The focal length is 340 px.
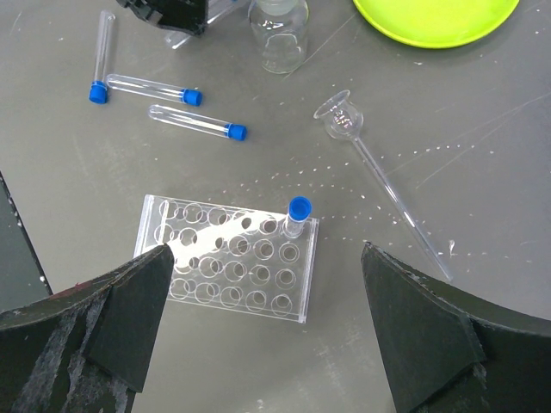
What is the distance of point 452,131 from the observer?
284 millimetres

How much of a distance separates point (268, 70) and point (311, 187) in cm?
11.2

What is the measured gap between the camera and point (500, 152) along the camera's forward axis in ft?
0.916

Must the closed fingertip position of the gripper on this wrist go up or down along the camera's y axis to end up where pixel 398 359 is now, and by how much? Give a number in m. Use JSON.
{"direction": "down", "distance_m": 0.029}

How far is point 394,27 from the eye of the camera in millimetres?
286

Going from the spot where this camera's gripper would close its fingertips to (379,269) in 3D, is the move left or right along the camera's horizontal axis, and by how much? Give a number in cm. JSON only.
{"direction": "right", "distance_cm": 4.3}

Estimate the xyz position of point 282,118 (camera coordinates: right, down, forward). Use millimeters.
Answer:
(6, -79, 293)

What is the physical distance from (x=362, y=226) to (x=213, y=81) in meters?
0.182

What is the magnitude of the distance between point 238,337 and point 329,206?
5.11 inches

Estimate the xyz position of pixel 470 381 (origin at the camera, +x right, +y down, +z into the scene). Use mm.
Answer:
(41, 37, 71)

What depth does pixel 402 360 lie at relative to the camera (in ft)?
0.349

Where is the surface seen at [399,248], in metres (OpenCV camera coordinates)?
(0.100, 0.032, 0.273)

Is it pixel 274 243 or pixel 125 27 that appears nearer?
pixel 274 243

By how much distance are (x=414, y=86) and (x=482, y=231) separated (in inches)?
5.32

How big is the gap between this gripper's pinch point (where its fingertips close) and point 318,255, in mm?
134

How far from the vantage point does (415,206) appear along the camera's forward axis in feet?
0.909

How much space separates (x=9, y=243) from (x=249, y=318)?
0.219 m

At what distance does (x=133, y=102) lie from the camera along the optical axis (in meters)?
0.303

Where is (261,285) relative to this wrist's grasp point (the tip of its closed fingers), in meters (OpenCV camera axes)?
(-0.008, 0.041, 0.125)

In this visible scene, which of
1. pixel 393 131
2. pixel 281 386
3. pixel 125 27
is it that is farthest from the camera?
pixel 125 27

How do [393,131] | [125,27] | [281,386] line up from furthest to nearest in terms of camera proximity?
[125,27], [393,131], [281,386]

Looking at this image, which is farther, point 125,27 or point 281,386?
point 125,27

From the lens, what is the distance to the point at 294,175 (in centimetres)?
28.6

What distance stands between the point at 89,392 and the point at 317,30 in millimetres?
313

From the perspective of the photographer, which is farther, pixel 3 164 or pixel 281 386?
pixel 3 164

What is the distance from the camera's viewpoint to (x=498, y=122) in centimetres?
28.3

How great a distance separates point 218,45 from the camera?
0.306 meters
